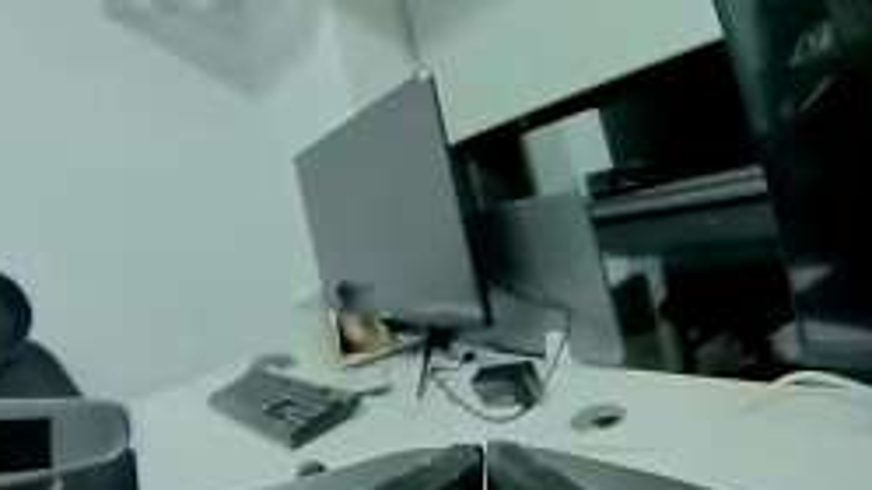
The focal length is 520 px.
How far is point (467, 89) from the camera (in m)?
1.207
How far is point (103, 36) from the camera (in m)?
1.536
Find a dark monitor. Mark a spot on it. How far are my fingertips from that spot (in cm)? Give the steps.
Where the fingertips would meet: pixel (457, 440), depth: about 10.7 cm
Dark monitor: pixel (376, 187), depth: about 84.1 cm
Ahead = object depth - fingertip depth = 84.1 - 10.7 = 73.4 cm
Right of the fingertips: about -17.7 cm
Down from the fingertips: about -6.3 cm
Distance = sqrt(ahead^2 + right^2 + down^2) = sqrt(73.4^2 + (-17.7)^2 + (-6.3)^2) = 75.8 cm
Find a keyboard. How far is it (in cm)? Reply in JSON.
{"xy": [292, 411], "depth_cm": 74.5}
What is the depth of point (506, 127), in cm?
117.0
